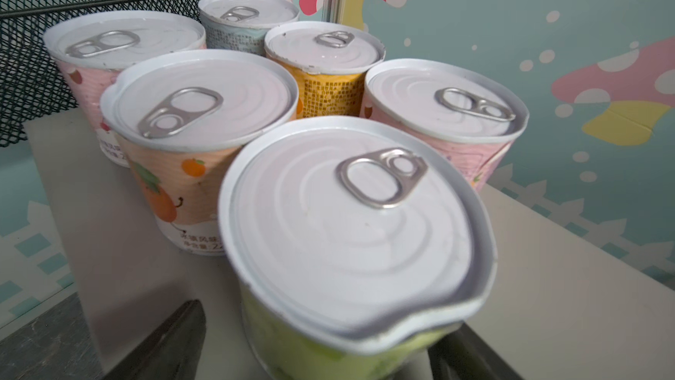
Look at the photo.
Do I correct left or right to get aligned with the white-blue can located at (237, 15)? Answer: Left.
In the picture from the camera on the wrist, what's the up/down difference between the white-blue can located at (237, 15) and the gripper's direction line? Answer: Up: 9.8 cm.
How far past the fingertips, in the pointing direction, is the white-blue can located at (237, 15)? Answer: Around 14.9 cm.
